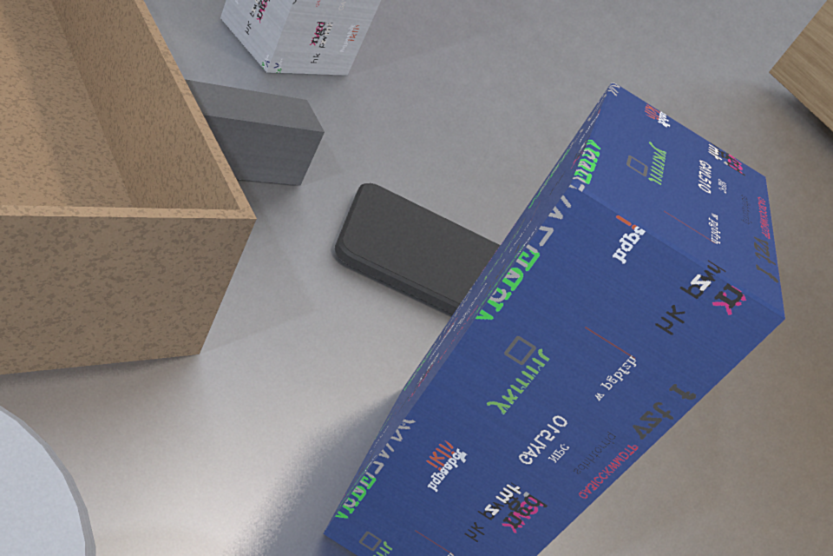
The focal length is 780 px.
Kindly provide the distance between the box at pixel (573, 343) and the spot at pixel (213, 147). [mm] 162
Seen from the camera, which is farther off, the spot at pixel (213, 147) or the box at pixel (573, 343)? spot at pixel (213, 147)
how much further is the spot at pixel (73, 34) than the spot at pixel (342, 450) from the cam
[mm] 107
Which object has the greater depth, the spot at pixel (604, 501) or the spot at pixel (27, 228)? spot at pixel (604, 501)
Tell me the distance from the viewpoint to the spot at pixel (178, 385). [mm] 305
